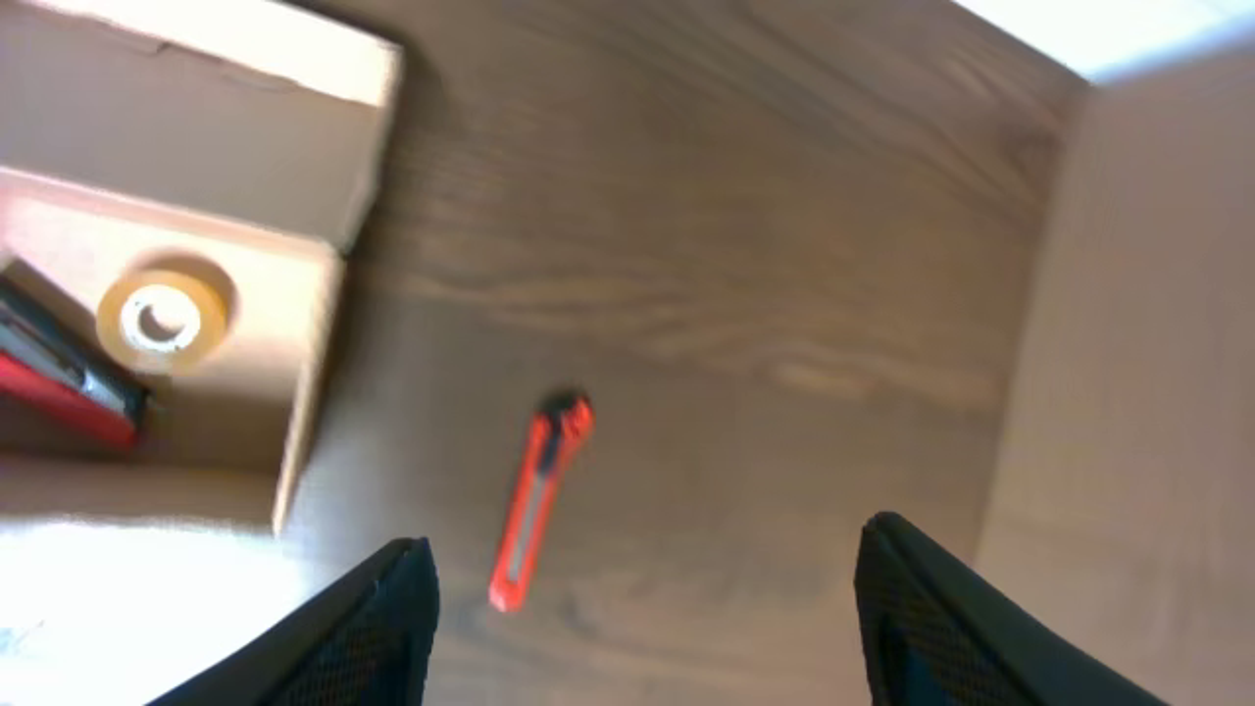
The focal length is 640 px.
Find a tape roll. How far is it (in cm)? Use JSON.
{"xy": [163, 310], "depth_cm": 34.9}
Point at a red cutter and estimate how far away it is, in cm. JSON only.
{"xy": [559, 430], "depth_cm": 43.2}
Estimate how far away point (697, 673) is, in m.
0.499
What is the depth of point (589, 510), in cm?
45.5
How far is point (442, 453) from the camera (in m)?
0.415
